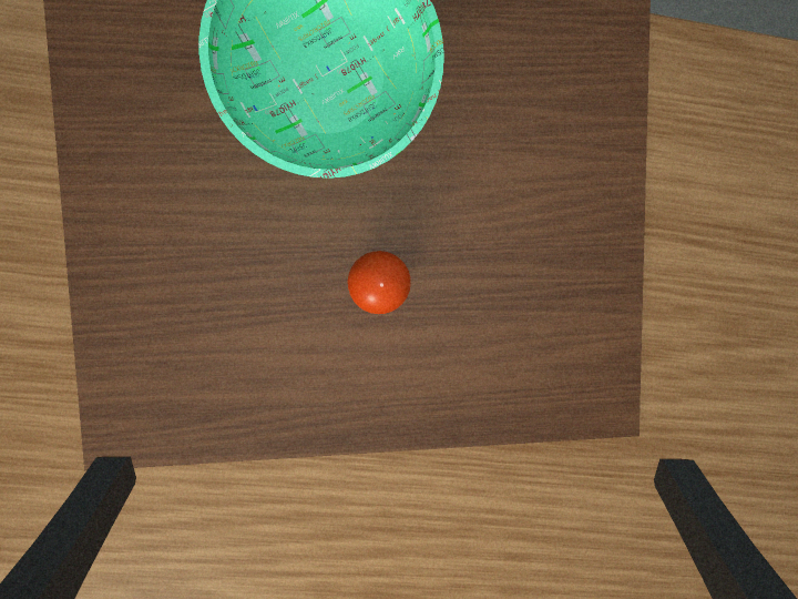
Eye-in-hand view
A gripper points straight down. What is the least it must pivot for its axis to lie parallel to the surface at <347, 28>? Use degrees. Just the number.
90
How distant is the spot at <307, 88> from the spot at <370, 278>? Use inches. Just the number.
5.0
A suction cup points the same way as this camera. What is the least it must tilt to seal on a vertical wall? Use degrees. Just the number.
81
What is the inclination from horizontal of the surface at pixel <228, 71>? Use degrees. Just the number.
55
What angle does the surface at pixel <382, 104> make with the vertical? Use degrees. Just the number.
54
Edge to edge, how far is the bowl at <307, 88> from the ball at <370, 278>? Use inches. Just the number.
1.9
